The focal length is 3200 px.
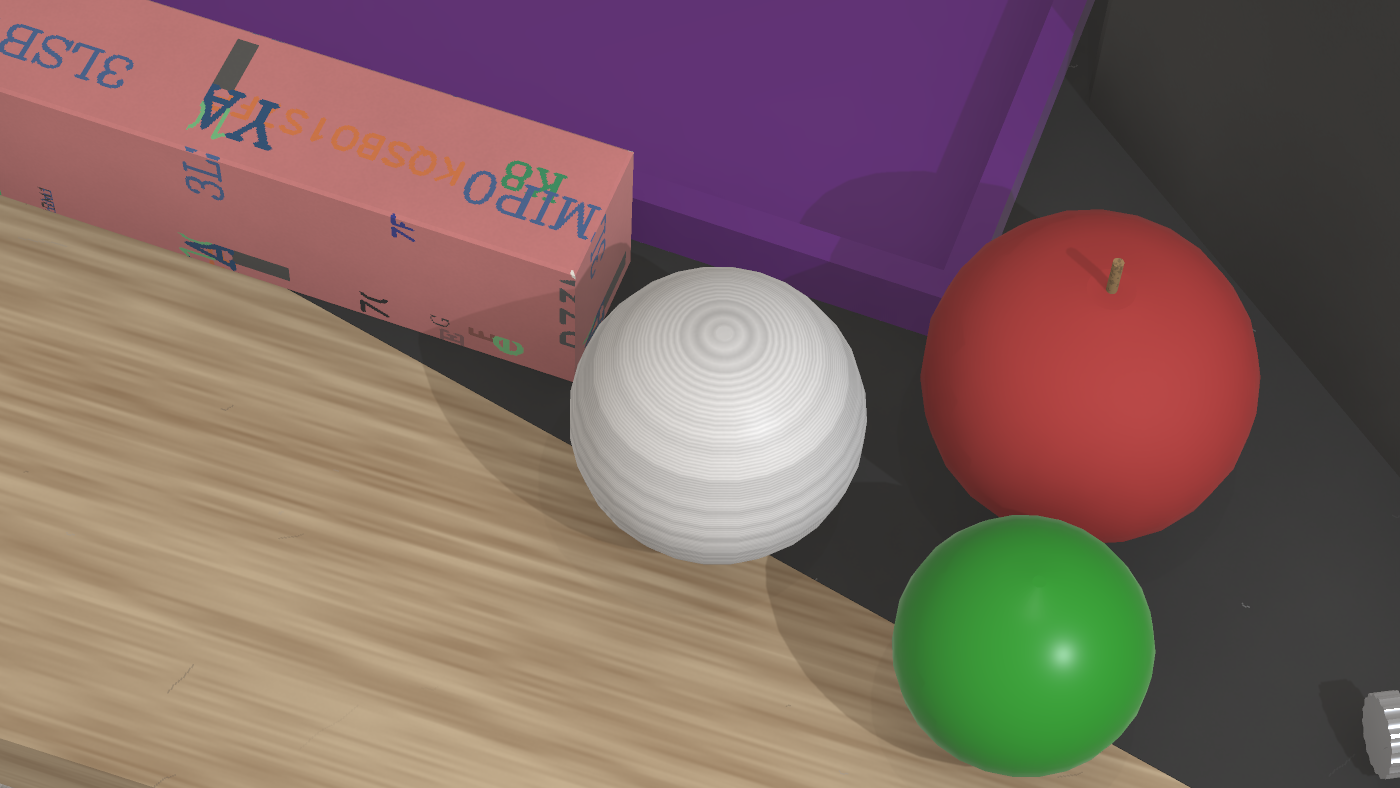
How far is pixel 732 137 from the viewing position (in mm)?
798

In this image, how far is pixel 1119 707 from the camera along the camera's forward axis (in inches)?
26.61

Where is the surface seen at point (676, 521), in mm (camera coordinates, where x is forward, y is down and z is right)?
(695, 28, -5)

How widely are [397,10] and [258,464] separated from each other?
0.448 feet

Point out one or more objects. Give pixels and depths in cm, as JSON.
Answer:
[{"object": "ball", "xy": [1023, 646], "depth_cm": 66.6}]

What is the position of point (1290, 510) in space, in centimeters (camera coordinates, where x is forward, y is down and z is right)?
(74.8, 2.7, 13.8)

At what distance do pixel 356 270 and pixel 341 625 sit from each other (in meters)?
0.087

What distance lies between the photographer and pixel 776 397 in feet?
2.252

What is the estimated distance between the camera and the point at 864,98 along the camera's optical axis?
0.806 meters

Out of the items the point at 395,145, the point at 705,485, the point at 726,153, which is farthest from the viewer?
the point at 726,153

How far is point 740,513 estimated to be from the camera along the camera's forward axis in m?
0.692

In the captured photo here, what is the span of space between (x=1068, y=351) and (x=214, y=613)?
0.660ft

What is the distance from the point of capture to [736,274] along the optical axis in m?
0.707

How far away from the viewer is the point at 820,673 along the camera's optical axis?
0.721 metres

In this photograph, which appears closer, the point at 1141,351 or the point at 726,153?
the point at 1141,351

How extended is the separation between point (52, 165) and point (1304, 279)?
0.298 meters

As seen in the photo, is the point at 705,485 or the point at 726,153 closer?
the point at 705,485

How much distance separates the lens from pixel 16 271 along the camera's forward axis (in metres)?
0.772
